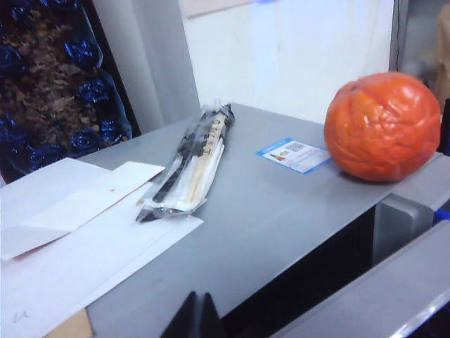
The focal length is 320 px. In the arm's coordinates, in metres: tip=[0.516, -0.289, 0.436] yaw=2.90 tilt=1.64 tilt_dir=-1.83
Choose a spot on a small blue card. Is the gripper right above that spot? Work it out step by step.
Small blue card: at (293, 155)
Spot straight below the gripper: below the picture
Gap right in the picture ≈ 0.057 m
Gap up in the picture ≈ 0.203 m
Picture right, in the arm's axes = (cos(yaw), sin(yaw)) = (cos(2.90), sin(2.90)) = (-0.971, 0.239)
Picture up, in the arm's axes = (-sin(yaw), cos(yaw)) = (-0.239, -0.971)
Move = gap right · picture right + gap up · picture up = 0.057 · (-0.971, 0.239) + 0.203 · (-0.239, -0.971) = (-0.104, -0.183) m
New position = tip + move = (0.516, -0.289) + (-0.104, -0.183) = (0.412, -0.472) m
Distance to move = √((-0.104)² + (-0.183)²) = 0.210 m
Lined up (within 0.02 m)? 0.210 ≥ 0.02, so no
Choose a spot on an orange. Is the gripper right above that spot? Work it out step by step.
Orange: at (383, 127)
Spot straight below the gripper: below the picture
Gap right in the picture ≈ 0.104 m
Gap up in the picture ≈ 0.120 m
Picture right, in the arm's axes = (cos(yaw), sin(yaw)) = (cos(2.90), sin(2.90)) = (-0.971, 0.239)
Picture up, in the arm's axes = (-sin(yaw), cos(yaw)) = (-0.239, -0.971)
Move = gap right · picture right + gap up · picture up = 0.104 · (-0.971, 0.239) + 0.120 · (-0.239, -0.971) = (-0.130, -0.092) m
New position = tip + move = (0.516, -0.289) + (-0.130, -0.092) = (0.386, -0.381) m
Distance to move = √((-0.130)² + (-0.092)²) = 0.159 m
Lined up (within 0.02 m)? 0.159 ≥ 0.02, so no
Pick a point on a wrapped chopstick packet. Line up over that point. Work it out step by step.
Wrapped chopstick packet: at (189, 165)
Spot straight below the gripper: below the picture
Gap right in the picture ≈ -0.036 m
Gap up in the picture ≈ 0.189 m
Picture right, in the arm's axes = (cos(yaw), sin(yaw)) = (cos(2.90), sin(2.90)) = (-0.971, 0.239)
Picture up, in the arm's axes = (-sin(yaw), cos(yaw)) = (-0.239, -0.971)
Move = gap right · picture right + gap up · picture up = -0.036 · (-0.971, 0.239) + 0.189 · (-0.239, -0.971) = (-0.010, -0.192) m
New position = tip + move = (0.516, -0.289) + (-0.010, -0.192) = (0.506, -0.481) m
Distance to move = √((-0.010)² + (-0.192)²) = 0.192 m
Lined up before moving (within 0.02 m)? 0.192 ≥ 0.02, so no
